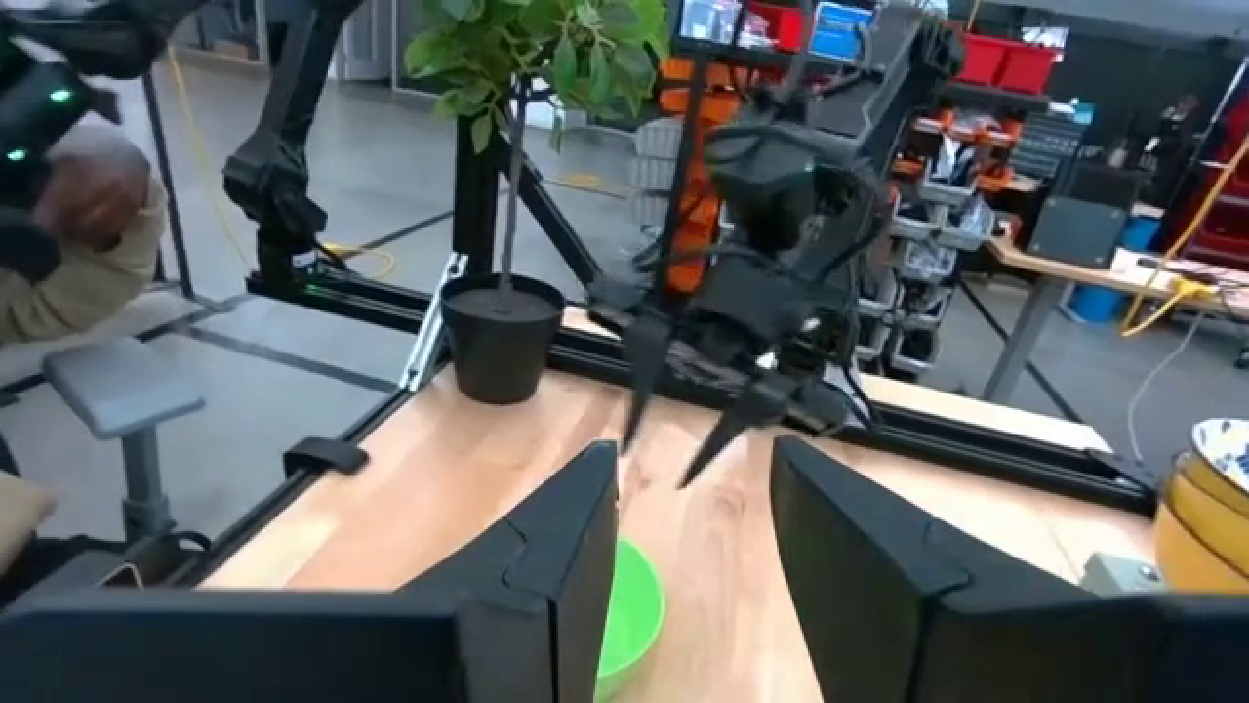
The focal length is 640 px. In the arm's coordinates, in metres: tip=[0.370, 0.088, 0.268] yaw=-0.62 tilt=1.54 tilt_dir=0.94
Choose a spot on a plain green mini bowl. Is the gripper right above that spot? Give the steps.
Plain green mini bowl: pixel (635, 606)
Where the gripper would land: below the picture
Offset right in the picture ~ 0.027 m
Offset up in the picture ~ 0.208 m
Picture right, in the arm's axes = (cos(yaw), sin(yaw)) = (cos(-0.62), sin(-0.62)) = (0.814, -0.581)
Picture up, in the arm's axes = (-sin(yaw), cos(yaw)) = (0.581, 0.814)
Move = offset right * picture right + offset up * picture up = 0.027 * (0.814, -0.581) + 0.208 * (0.581, 0.814) = (0.143, 0.154) m
Target = tip + move = (0.370, 0.088) + (0.143, 0.154) = (0.513, 0.242) m
Length of the move = sqrt(0.143**2 + 0.154**2) = 0.210 m
Lined up (within 0.02 m)? 0.210 >= 0.02, so no
